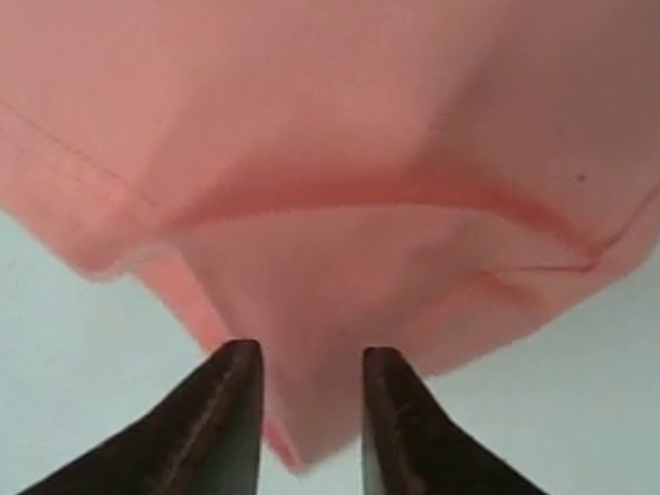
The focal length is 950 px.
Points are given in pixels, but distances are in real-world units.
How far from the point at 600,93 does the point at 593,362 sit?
0.063 metres

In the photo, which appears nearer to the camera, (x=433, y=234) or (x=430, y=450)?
(x=430, y=450)

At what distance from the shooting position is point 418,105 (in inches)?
7.42

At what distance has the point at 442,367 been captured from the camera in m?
0.216

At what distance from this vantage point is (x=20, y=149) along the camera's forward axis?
22.6 centimetres

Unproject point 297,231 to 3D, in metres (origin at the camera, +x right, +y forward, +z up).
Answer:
(-0.007, 0.211, 0.003)

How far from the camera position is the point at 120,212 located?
226 mm

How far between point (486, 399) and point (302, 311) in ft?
0.157

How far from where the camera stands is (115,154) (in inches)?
8.61

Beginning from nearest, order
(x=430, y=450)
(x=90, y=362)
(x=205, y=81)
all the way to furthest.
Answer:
(x=430, y=450)
(x=205, y=81)
(x=90, y=362)

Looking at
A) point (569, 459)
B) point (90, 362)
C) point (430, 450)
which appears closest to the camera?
point (430, 450)

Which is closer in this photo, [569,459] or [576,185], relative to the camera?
[576,185]

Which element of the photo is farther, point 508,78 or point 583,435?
point 583,435

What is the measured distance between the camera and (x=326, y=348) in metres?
0.216

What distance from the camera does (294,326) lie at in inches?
8.57

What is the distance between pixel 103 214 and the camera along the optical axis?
0.228 metres

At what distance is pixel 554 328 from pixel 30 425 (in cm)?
15.9

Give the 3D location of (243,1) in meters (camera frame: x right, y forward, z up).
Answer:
(-0.017, 0.189, 0.049)

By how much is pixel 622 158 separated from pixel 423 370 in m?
0.067

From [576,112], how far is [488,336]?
5.5 cm

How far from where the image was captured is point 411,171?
7.71 inches

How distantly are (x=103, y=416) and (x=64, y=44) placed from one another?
0.110 m

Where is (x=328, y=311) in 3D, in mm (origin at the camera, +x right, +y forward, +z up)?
(0, 213, -14)
